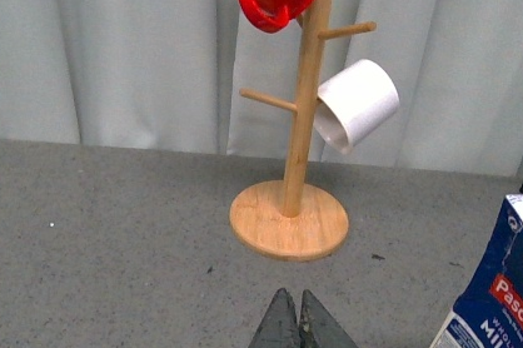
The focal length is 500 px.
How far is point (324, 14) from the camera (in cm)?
41.1
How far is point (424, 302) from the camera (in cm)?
47.4
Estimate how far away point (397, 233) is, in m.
0.555
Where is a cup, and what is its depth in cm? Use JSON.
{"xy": [359, 98], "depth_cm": 46.3}
